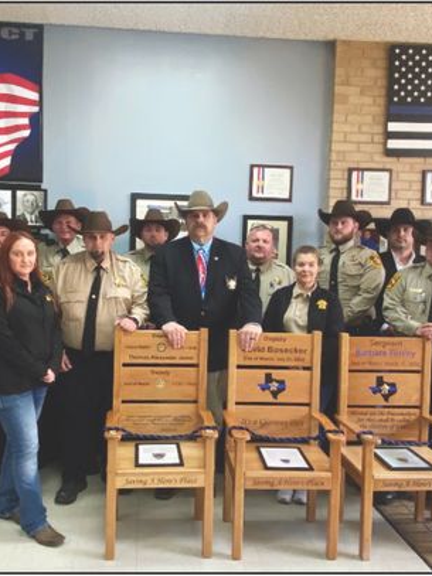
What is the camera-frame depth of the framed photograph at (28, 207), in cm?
381.6
